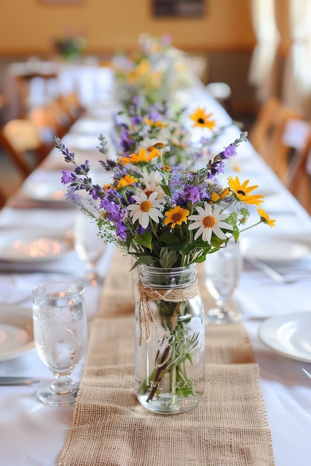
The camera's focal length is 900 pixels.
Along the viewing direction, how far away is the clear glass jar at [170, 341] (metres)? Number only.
1.078

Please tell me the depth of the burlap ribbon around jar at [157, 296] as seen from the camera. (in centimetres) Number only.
107.0

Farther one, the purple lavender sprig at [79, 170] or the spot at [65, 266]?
spot at [65, 266]

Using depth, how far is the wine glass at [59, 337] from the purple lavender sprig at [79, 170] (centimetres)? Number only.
22.4

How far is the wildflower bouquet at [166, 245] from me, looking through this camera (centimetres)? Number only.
106.4

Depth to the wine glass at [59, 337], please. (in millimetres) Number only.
1124

